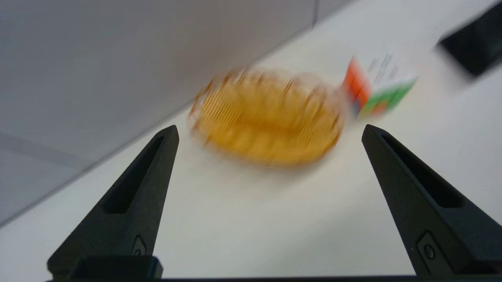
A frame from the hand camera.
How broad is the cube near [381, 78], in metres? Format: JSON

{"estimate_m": 0.083}

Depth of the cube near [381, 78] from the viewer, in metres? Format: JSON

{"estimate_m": 0.298}

